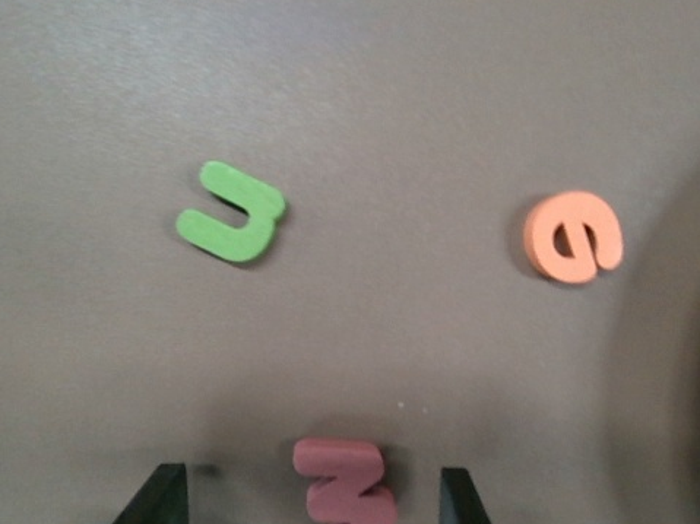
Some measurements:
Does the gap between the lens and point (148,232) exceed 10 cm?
yes
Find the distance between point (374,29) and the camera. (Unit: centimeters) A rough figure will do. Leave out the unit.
16
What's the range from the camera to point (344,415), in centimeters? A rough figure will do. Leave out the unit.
16
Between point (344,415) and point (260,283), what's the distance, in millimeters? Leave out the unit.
45
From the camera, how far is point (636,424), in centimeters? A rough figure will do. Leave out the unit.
17
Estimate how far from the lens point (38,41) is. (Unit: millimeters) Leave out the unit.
158
